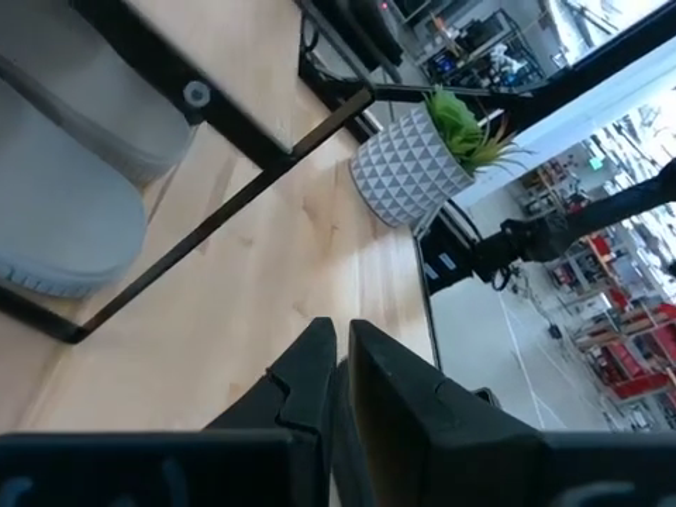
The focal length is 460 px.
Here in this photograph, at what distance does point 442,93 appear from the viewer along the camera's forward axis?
1.861ft

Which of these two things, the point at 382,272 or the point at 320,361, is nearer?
the point at 320,361

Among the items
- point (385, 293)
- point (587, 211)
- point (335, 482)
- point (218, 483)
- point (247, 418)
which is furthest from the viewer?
point (587, 211)

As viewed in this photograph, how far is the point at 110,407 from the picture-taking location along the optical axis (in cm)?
19.4

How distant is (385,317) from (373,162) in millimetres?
216

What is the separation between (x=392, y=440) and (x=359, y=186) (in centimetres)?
53.5

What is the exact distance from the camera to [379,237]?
0.560 m

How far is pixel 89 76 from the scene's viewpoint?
0.848 ft

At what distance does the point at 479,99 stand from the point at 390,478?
24.95 inches

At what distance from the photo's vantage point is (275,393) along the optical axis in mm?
67

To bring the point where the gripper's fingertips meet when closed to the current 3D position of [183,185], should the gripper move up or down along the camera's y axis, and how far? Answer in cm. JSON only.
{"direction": "up", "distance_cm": 6.7}

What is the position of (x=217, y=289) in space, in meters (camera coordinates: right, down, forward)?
(-0.077, 0.023, 0.286)

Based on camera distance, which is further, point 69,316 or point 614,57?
point 614,57

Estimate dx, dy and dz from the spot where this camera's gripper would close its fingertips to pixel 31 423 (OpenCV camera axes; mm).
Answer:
(-120, 46, 57)

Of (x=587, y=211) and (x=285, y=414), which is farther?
(x=587, y=211)

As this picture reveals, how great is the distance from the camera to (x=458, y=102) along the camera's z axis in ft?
1.850

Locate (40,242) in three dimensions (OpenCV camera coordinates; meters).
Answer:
(-0.130, -0.005, 0.187)

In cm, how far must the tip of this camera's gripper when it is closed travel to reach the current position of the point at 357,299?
32.2

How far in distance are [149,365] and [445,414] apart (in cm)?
19.4

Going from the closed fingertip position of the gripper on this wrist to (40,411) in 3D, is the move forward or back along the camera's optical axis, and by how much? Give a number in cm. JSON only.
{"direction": "forward", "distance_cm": 6.1}

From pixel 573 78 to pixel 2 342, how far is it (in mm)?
655

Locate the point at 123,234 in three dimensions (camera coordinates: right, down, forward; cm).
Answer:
(-10.8, -1.0, 22.1)

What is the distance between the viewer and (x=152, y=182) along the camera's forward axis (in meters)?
0.283

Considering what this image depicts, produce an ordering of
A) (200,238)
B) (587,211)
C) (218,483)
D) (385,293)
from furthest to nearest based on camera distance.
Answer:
(587,211) > (385,293) > (200,238) > (218,483)

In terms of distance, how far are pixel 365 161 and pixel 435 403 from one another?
0.544 meters

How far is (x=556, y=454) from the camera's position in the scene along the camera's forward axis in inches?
1.41

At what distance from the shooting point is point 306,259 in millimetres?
391
